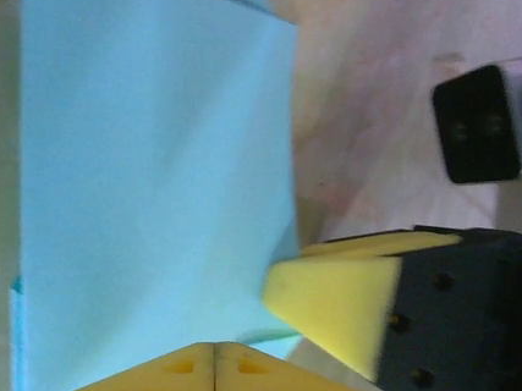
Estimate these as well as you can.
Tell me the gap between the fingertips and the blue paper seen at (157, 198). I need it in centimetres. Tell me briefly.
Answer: The distance separating the blue paper seen at (157, 198) from the fingertips is 3.6 cm.
